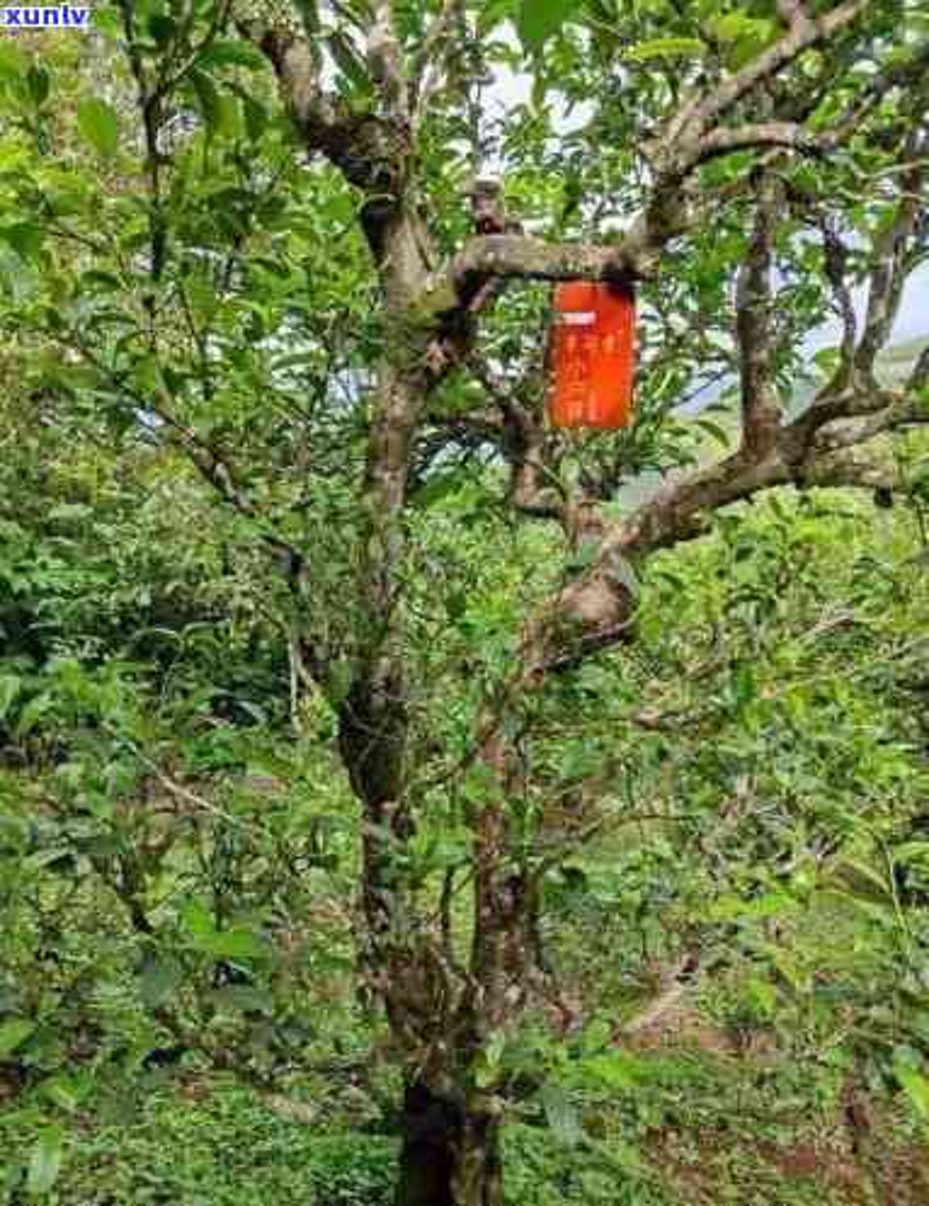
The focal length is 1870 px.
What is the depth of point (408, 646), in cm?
249.1
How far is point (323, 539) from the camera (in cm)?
238.4
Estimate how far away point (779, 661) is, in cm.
216.1
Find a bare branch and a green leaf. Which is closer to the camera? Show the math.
Bare branch: pixel (757, 326), depth ≈ 262.5 cm
Green leaf: pixel (665, 49), depth ≈ 202.4 cm
Depths: 202.4 < 262.5
Closer: green leaf
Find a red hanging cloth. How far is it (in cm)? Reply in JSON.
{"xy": [593, 355], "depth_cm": 233.9}
